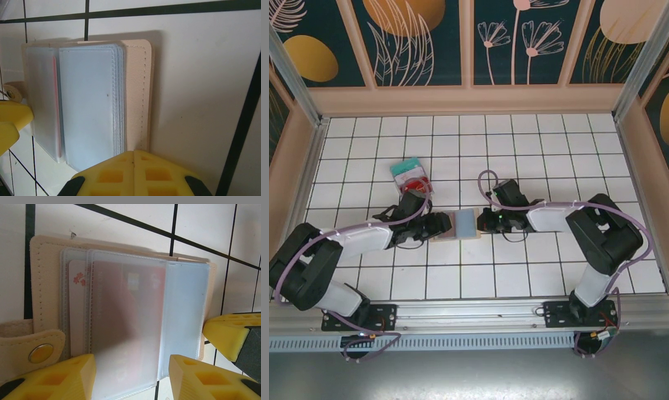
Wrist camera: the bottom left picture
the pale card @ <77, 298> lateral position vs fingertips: Left by 2.9 centimeters.
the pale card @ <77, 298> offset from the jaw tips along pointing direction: 1.0 centimeters.
